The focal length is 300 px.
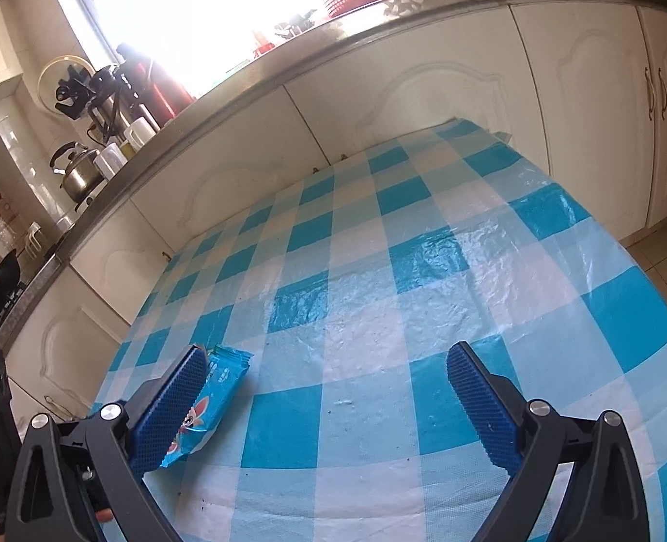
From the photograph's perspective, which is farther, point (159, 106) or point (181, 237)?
point (159, 106)

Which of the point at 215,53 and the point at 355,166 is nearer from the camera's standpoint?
the point at 355,166

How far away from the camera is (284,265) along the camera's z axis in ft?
1.027

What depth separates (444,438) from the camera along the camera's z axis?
0.121m

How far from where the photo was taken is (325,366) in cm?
19.1

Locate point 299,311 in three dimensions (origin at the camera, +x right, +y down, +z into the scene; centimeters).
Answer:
(-2.8, 3.4, 24.5)

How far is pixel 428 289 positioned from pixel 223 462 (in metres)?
0.184

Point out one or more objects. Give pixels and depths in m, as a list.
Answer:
- wrapper (209, 402): 0.189 m

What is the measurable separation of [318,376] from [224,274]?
23.4 centimetres

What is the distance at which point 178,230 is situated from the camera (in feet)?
1.886

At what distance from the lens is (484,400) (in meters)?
0.078

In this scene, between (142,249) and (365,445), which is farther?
(142,249)

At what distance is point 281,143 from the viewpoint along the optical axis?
18.00 inches

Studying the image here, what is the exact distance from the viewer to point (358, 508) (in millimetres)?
111

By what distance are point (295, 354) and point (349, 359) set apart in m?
0.045

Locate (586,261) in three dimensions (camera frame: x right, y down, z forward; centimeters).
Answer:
(16.3, -0.5, 14.1)

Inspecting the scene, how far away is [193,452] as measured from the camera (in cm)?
17.6

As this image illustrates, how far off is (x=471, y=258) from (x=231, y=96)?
1.337 feet
